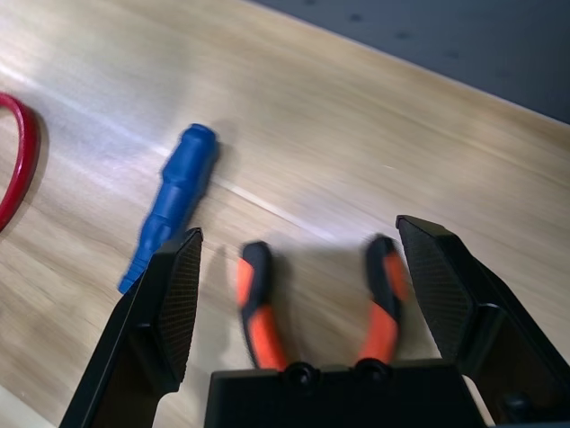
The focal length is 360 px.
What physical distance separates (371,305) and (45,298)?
0.164 metres

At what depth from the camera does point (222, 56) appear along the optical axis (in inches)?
7.76

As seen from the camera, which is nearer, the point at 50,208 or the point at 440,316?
the point at 440,316

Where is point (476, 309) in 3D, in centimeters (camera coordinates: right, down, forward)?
(4.2, 2.1, 7.8)

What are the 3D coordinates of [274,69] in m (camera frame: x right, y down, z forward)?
(-0.006, -0.079, 0.194)

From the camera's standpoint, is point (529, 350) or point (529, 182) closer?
point (529, 350)

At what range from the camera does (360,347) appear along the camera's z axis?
161 millimetres

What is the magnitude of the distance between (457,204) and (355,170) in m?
0.052

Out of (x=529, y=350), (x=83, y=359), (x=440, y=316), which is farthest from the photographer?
(x=83, y=359)

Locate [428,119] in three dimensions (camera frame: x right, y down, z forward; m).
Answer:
(0.074, -0.049, 0.183)

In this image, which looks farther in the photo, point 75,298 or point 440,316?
point 75,298

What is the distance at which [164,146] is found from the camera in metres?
0.189

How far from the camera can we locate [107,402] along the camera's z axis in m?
0.066

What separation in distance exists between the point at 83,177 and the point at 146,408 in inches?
5.77

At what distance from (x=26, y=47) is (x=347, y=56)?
0.188m

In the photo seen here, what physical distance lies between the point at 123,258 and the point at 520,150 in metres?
0.207

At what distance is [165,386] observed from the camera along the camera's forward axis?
92 millimetres

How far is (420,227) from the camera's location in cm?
11.2

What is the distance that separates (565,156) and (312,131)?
0.408 feet

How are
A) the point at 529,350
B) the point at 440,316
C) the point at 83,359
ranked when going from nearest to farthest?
the point at 529,350, the point at 440,316, the point at 83,359

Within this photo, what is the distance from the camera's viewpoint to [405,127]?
7.23 inches

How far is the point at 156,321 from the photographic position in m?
0.083

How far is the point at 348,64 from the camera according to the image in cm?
19.2
